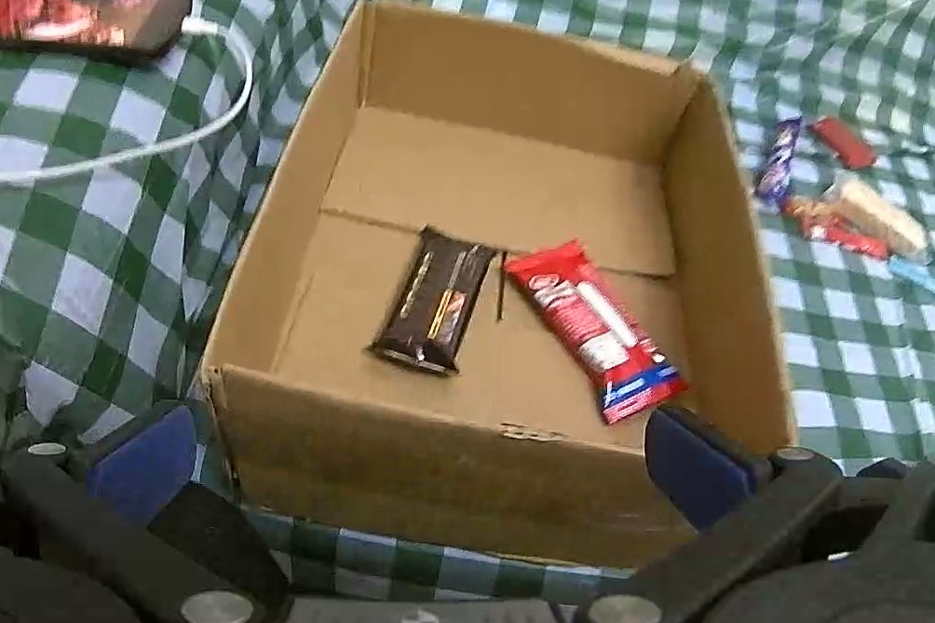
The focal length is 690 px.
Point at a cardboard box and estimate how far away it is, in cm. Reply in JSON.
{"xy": [508, 137], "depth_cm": 55.8}
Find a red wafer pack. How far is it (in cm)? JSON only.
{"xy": [561, 279], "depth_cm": 44.7}
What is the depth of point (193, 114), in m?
0.402
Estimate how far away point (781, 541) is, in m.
0.069
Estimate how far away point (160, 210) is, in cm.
36.7
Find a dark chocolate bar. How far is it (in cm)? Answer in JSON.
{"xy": [421, 334], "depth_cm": 39.7}
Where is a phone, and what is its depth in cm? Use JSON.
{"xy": [17, 15], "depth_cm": 36.5}
